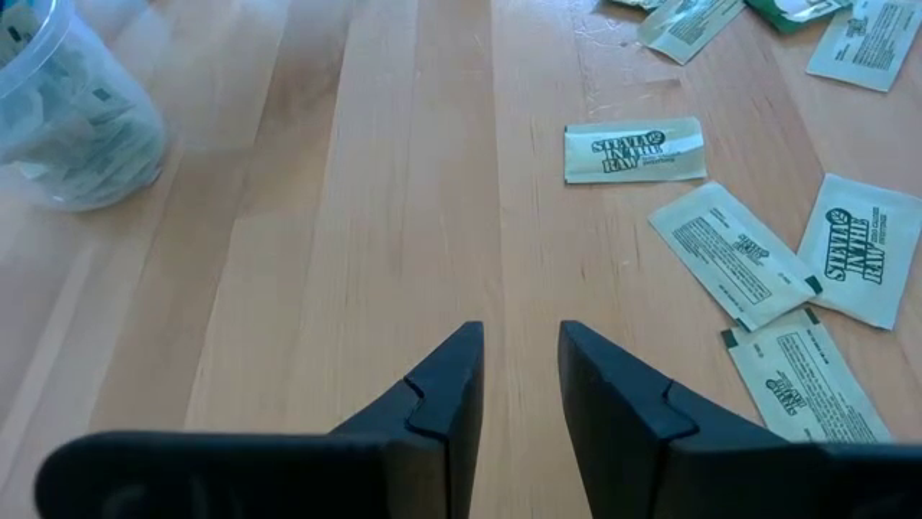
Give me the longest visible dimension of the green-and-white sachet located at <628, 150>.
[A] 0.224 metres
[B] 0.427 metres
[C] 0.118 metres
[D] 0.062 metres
D
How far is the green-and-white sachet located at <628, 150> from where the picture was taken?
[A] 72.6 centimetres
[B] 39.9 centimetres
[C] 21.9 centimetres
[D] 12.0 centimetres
C
